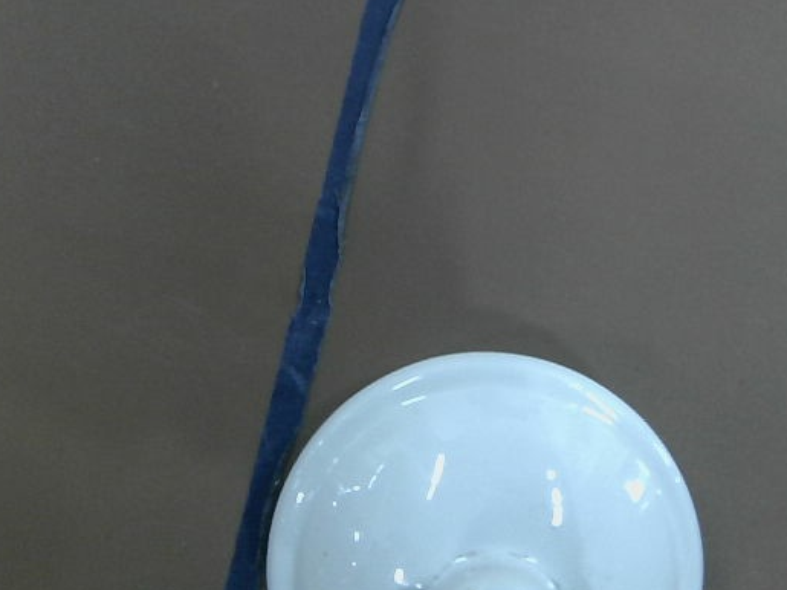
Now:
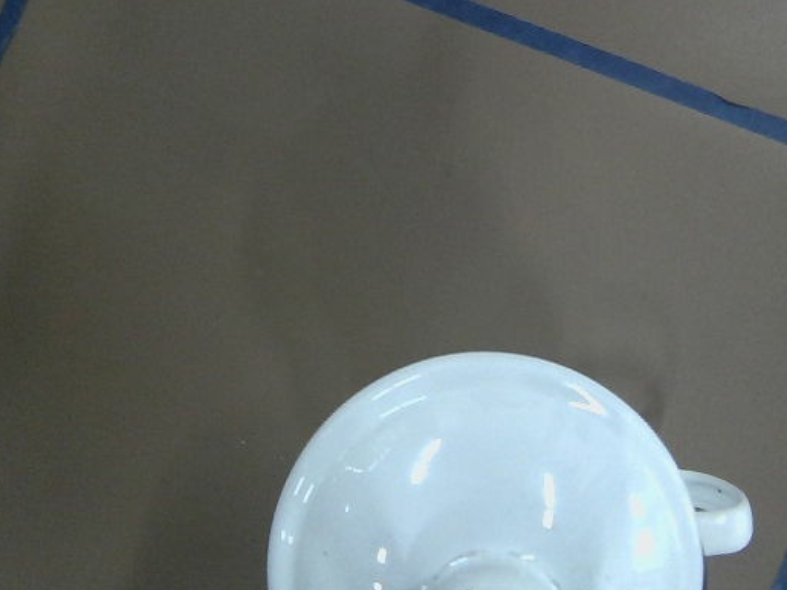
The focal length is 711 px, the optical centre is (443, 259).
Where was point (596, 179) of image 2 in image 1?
out of view
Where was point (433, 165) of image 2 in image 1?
out of view
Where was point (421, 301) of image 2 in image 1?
out of view
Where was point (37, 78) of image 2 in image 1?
[462, 68]
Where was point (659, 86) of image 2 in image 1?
out of view
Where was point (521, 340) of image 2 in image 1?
out of view
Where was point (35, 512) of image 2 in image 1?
out of view
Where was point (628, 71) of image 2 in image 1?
out of view
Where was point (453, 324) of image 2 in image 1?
out of view
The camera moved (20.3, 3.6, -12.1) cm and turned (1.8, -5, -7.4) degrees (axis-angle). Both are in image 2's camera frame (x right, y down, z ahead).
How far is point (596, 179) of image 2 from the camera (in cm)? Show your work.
In image 1: out of view, so can't triangulate
Depth by eye ≈ 30.1 cm
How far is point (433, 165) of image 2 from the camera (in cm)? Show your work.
In image 1: out of view, so can't triangulate
Depth by eye ≈ 30.3 cm
